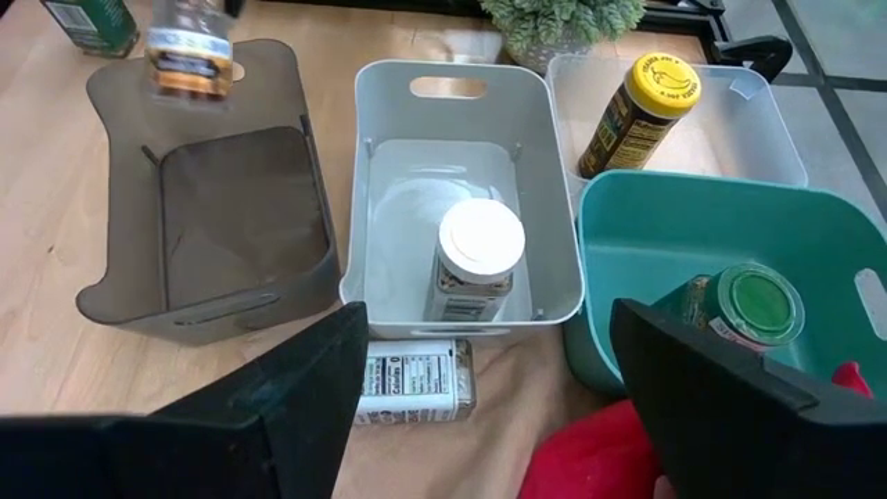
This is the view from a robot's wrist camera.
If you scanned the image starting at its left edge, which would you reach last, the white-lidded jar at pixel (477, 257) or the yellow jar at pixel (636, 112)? the yellow jar
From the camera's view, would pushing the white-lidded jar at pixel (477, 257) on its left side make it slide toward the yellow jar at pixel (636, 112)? yes
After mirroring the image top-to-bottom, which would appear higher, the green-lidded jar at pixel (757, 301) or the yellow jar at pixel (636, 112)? the green-lidded jar
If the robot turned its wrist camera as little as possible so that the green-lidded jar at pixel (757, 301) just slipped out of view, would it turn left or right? left
